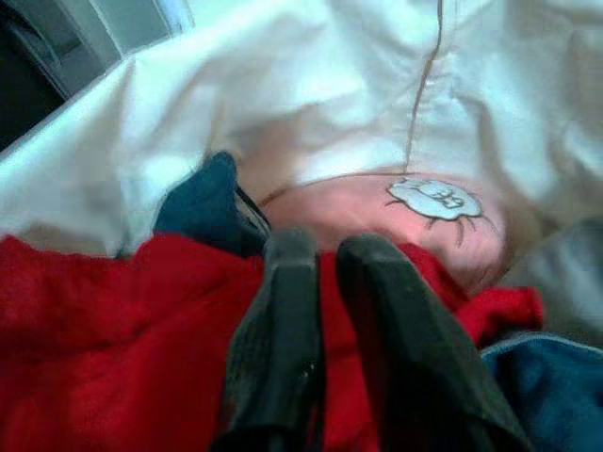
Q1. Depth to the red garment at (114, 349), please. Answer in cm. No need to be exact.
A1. ~18 cm

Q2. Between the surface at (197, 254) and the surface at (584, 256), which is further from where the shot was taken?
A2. the surface at (584, 256)

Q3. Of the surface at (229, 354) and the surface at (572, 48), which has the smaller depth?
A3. the surface at (229, 354)

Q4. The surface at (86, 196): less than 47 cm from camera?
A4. yes

